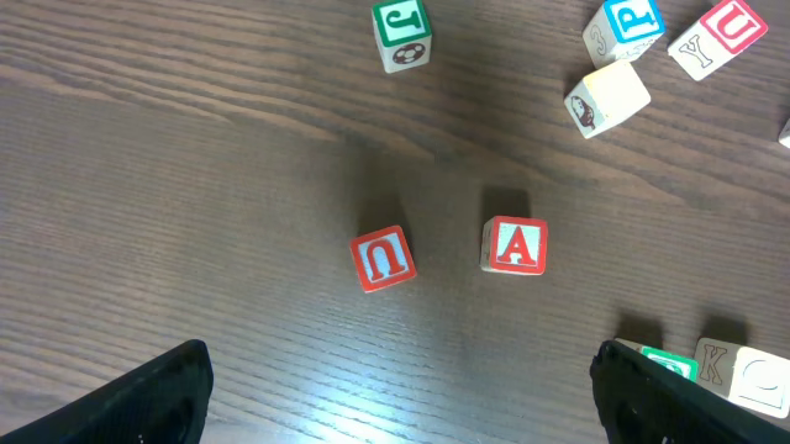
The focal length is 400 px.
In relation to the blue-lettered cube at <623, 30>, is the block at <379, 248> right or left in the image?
Left.
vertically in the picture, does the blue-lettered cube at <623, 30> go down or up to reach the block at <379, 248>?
Down.
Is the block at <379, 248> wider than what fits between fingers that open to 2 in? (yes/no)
No.
